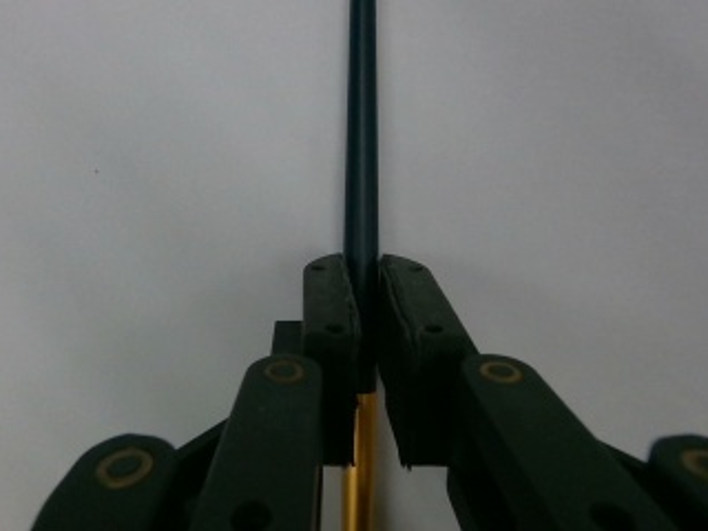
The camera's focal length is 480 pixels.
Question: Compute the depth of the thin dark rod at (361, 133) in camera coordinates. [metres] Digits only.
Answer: 0.109

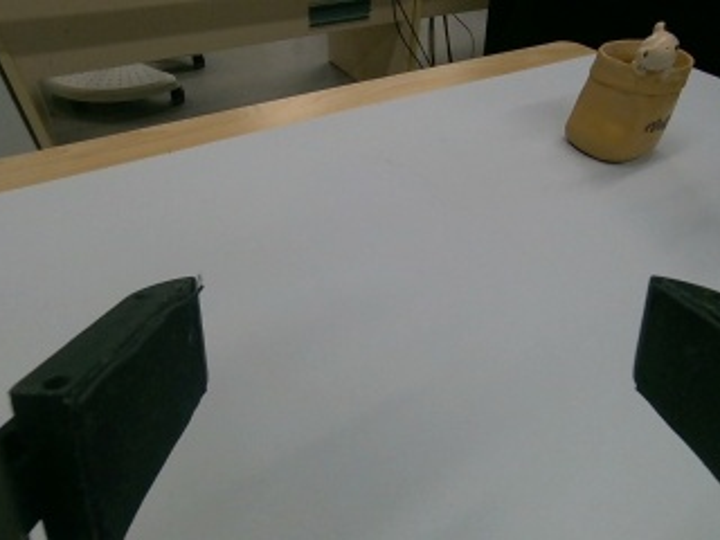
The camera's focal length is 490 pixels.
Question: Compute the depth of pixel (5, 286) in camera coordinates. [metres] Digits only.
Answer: 0.284

